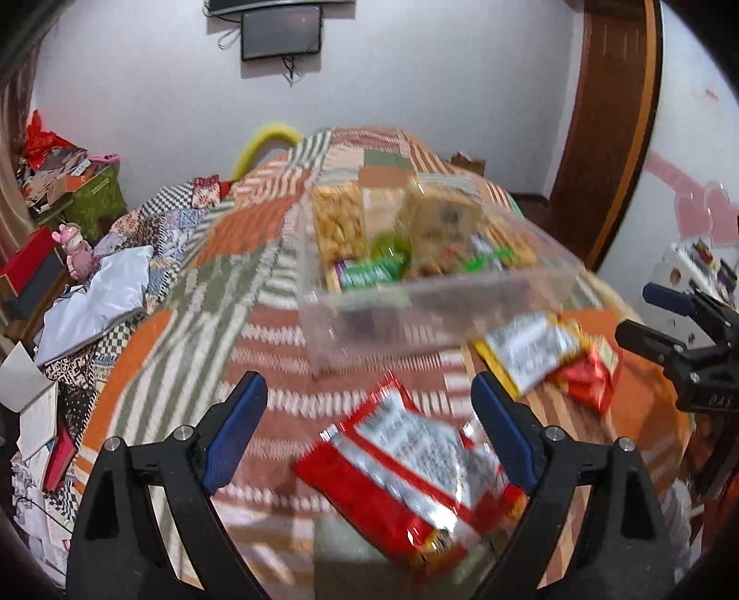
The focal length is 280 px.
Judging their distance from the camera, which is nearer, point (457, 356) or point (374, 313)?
point (374, 313)

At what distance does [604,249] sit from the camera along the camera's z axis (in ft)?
3.476

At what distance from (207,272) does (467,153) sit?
1844 mm

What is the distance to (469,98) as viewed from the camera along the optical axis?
4.505 feet

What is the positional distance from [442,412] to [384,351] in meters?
0.066

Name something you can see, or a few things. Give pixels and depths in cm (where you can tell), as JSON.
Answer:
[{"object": "tan boxy cracker pack", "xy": [440, 217], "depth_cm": 24.7}, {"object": "clear rectangular plastic container", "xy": [415, 299]}, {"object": "striped patchwork bedspread", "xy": [231, 277], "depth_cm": 30.1}]

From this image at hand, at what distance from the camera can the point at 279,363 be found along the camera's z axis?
22.3cm

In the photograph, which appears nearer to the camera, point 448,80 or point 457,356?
point 457,356

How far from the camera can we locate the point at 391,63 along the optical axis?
114.6 centimetres

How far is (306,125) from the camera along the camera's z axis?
131.0 centimetres

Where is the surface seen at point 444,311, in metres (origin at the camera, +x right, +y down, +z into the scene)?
(0.054, 0.010, 0.204)

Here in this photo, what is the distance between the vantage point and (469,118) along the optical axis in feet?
4.847

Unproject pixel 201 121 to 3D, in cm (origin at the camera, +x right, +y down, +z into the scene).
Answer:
(-89.6, -93.6, 109.2)

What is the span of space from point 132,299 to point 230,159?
3.884 ft

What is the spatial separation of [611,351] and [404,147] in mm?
659

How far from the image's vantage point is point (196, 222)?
791mm

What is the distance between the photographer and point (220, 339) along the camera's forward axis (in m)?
0.234

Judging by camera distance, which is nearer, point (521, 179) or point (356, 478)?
point (356, 478)
